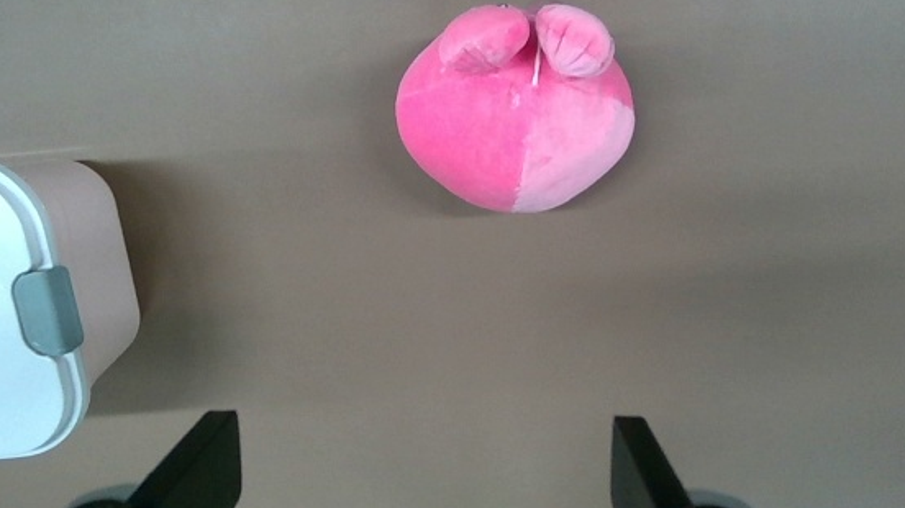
the toy, width Answer: 0.179 m
